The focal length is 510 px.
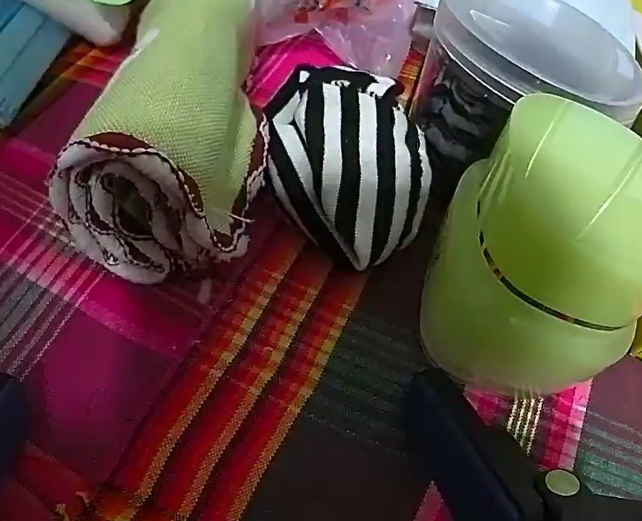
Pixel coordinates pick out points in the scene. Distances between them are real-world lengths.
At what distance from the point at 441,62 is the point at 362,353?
0.281 feet

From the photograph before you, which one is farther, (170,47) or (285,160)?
(285,160)

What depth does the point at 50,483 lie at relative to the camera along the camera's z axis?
96mm

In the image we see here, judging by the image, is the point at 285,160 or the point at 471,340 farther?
the point at 285,160

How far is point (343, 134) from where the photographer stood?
0.451ft

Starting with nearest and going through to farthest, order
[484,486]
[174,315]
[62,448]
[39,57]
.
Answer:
[484,486], [62,448], [174,315], [39,57]

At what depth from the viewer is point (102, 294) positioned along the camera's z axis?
126 millimetres

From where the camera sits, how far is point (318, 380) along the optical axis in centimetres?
12.4

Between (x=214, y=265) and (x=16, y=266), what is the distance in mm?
58

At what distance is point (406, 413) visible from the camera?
0.12m

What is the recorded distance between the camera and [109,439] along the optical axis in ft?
0.35

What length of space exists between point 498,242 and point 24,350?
11.5cm

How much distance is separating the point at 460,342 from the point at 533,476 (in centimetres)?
4.2

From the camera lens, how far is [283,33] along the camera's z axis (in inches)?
7.05

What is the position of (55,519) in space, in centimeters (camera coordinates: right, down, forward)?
(-5.6, 6.0, 9.1)

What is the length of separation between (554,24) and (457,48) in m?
0.05

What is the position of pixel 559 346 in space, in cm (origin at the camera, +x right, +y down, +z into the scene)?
(5.1, 1.8, 9.8)

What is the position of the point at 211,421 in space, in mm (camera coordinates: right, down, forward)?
(-25, 38, 113)

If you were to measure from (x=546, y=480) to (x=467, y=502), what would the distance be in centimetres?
1.7

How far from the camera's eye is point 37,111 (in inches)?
6.37

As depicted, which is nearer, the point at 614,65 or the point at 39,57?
the point at 614,65

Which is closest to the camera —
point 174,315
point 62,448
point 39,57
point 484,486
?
point 484,486

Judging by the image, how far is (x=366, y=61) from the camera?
191 mm
